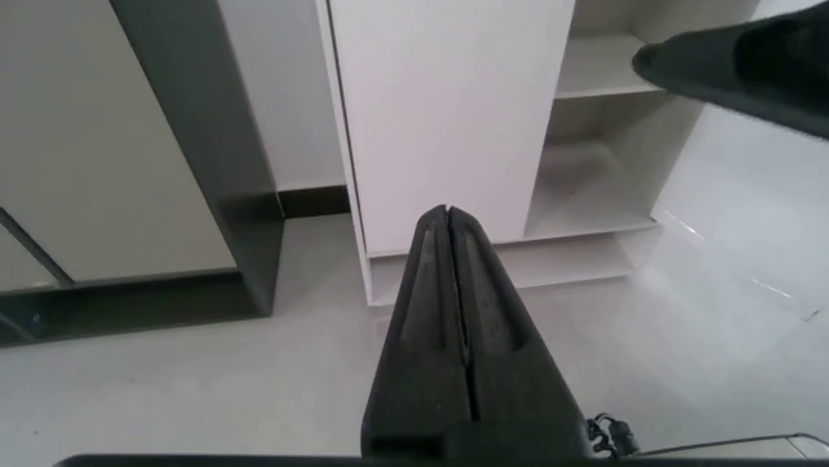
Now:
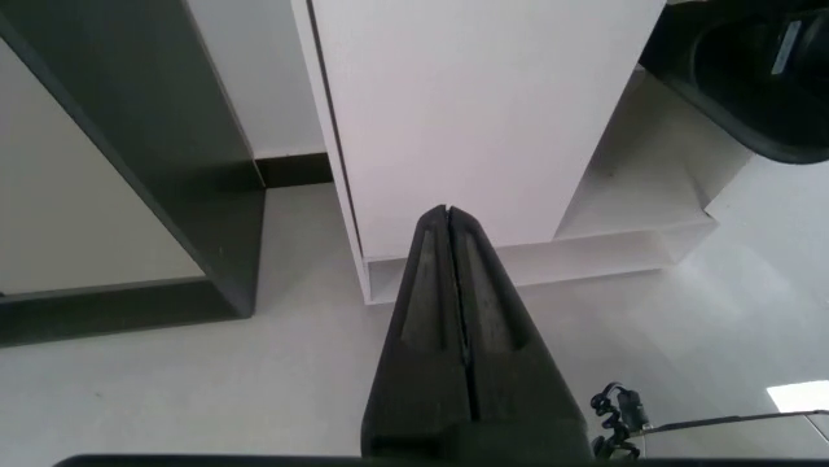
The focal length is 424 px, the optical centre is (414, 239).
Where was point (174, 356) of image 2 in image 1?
[200, 349]
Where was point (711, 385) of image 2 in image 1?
[676, 370]
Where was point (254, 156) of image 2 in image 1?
[277, 188]
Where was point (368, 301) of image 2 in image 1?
[370, 302]
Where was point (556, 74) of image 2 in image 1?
[503, 91]
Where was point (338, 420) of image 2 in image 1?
[342, 400]
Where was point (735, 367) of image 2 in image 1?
[696, 355]
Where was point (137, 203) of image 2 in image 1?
[195, 193]
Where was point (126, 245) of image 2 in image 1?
[179, 234]
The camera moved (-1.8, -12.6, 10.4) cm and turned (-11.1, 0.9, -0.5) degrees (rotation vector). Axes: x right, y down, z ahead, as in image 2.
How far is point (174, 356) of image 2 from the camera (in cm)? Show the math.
In image 1: (200, 349)
Lens distortion: small
Without the rotation = (200, 349) rotated by (11.1, -0.9, 0.5) degrees = (198, 263)
Parallax in y = 263 - 356 = -93 px
Pixels from centre = 263 - 239 = 24 px
Depth = (focal length · move down - pixels from centre · move ahead) / parallax = (424 · (-12.6) - 24 · 10.4) / (-93) = (-5342.4 - 249.6) / (-93) = -5592 / (-93) = 60.1 cm
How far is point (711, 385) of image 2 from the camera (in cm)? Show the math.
In image 1: (676, 370)
Lens distortion: small
Without the rotation = (676, 370) rotated by (11.1, -0.9, 0.5) degrees = (656, 285)
Parallax in y = 285 - 385 = -100 px
Pixels from centre = 285 - 239 = 46 px
Depth = (focal length · move down - pixels from centre · move ahead) / parallax = (424 · (-12.6) - 46 · 10.4) / (-100) = (-5342.4 - 478.4) / (-100) = -5820.8 / (-100) = 58.2 cm
